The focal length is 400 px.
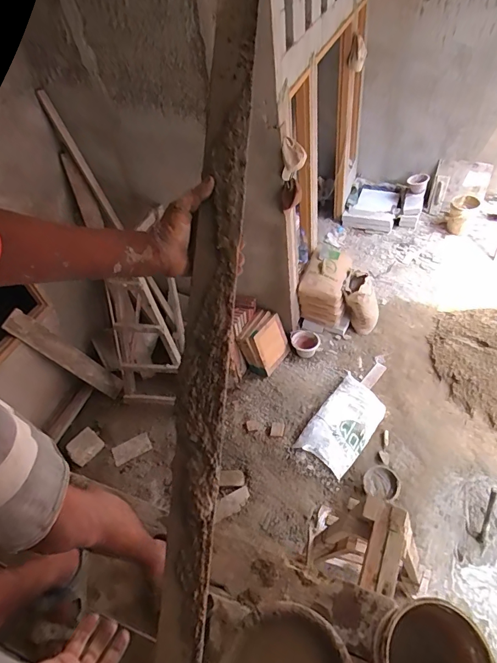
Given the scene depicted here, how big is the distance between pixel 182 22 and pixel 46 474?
230.5 centimetres

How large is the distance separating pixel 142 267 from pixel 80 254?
6.9 centimetres

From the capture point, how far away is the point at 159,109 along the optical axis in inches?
99.64

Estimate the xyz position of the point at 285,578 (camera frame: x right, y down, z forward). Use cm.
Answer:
(8.7, 56.5, 94.0)

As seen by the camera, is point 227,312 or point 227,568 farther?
point 227,568

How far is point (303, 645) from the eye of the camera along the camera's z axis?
0.734 metres

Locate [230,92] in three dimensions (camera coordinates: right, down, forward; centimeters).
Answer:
(-2.3, -31.3, 52.3)

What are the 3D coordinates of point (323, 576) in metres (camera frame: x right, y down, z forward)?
(0.173, 0.557, 0.927)

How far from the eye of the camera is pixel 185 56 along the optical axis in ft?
7.219

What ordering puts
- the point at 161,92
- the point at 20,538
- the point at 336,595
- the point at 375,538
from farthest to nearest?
the point at 161,92
the point at 375,538
the point at 336,595
the point at 20,538

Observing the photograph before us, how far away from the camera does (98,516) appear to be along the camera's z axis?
682 millimetres

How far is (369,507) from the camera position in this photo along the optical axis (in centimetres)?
104.1

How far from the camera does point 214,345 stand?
50.4 cm

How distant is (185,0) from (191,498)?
2357 millimetres

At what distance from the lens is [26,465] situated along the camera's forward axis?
1.824 ft

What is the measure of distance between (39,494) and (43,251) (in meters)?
0.339

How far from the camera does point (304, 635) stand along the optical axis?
2.437 ft

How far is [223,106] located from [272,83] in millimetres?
2125

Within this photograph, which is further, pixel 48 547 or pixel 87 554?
pixel 87 554

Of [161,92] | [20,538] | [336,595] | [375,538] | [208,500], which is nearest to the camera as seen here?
[208,500]

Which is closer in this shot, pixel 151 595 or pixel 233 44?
pixel 233 44

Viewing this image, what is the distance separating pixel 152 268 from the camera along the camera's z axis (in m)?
0.500

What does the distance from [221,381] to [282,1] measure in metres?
2.298
